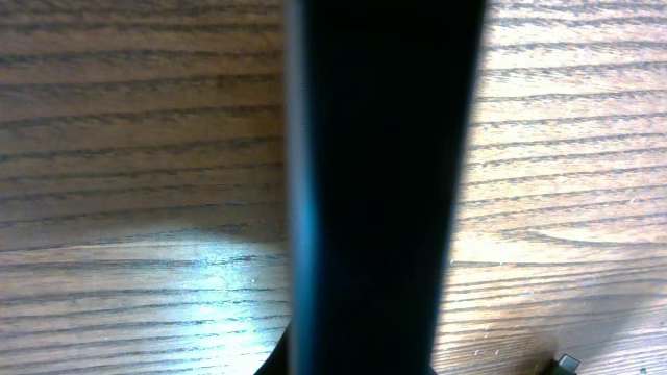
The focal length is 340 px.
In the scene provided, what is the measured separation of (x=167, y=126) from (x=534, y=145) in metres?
0.112

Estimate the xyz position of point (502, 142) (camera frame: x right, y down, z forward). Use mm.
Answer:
(55, -15, 109)

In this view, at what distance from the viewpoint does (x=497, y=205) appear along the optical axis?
121 millimetres

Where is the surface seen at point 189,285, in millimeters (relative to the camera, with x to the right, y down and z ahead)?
(-43, 29, 99)

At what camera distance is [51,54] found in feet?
0.225

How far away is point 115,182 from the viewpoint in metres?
0.082

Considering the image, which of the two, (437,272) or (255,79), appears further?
(437,272)

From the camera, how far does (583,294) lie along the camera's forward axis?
16.1 centimetres

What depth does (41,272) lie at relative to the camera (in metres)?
0.086

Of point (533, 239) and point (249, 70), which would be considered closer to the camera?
point (249, 70)

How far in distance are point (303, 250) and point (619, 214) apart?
0.447ft

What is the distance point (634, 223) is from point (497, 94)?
10.5 cm

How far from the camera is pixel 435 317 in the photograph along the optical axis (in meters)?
0.135

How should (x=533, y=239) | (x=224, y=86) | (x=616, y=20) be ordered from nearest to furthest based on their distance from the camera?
(x=224, y=86) → (x=616, y=20) → (x=533, y=239)

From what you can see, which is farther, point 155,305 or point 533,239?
point 533,239

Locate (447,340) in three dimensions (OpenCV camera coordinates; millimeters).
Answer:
(49, 66, 146)

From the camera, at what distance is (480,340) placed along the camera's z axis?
15.3 cm

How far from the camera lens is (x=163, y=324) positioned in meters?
0.102

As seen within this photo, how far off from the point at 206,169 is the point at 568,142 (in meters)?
0.119

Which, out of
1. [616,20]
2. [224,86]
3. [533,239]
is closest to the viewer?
[224,86]

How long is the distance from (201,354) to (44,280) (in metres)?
0.050

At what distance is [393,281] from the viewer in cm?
12.0

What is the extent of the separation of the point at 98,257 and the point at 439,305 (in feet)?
0.383
